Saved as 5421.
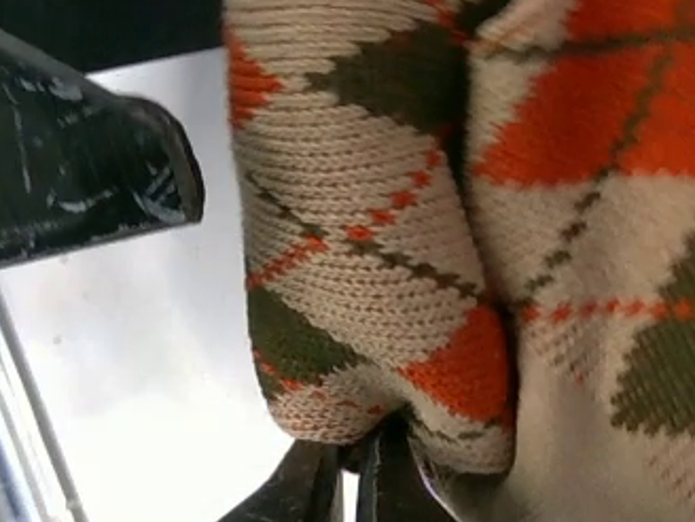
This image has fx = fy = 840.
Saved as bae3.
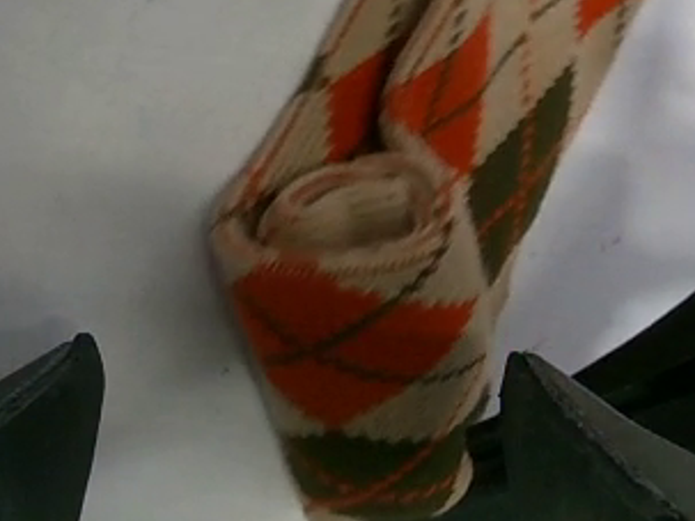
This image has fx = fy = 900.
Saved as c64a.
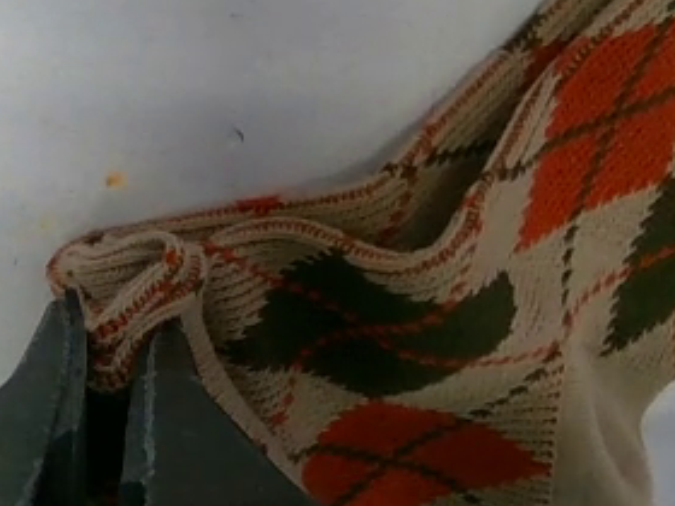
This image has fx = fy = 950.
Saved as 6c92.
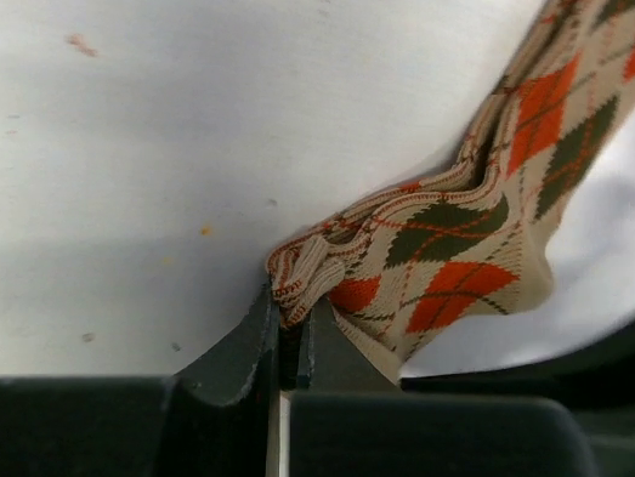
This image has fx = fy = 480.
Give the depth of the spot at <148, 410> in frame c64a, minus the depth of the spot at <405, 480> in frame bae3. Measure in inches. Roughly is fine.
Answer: -3 in
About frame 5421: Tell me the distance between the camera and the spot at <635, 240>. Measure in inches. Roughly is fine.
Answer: approximately 4 in
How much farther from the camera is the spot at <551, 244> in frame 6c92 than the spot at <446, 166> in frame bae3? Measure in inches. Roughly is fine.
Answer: 2 in
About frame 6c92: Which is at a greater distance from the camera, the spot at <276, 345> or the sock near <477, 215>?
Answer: the sock near <477, 215>
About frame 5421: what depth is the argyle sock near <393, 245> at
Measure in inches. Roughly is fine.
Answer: approximately 4 in
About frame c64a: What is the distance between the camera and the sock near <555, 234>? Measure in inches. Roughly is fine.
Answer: approximately 7 in
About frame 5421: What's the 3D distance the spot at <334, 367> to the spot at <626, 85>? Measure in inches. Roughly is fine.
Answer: approximately 2 in
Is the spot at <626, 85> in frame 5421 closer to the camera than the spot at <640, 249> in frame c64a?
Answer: yes
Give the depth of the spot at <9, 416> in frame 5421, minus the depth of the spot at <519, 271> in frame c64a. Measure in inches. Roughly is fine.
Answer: 8 in
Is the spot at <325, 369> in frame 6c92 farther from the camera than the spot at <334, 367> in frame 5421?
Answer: no
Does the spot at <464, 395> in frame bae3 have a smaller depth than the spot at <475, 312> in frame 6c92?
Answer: yes
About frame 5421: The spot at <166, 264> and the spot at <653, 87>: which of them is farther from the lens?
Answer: the spot at <166, 264>
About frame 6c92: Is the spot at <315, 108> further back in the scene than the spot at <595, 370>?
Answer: no
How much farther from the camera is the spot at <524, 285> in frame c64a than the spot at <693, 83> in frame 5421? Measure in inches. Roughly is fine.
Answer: 4 in
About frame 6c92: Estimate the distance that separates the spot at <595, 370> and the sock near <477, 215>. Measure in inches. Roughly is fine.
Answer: approximately 3 in
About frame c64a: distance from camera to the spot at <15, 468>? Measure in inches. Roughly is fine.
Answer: approximately 3 in
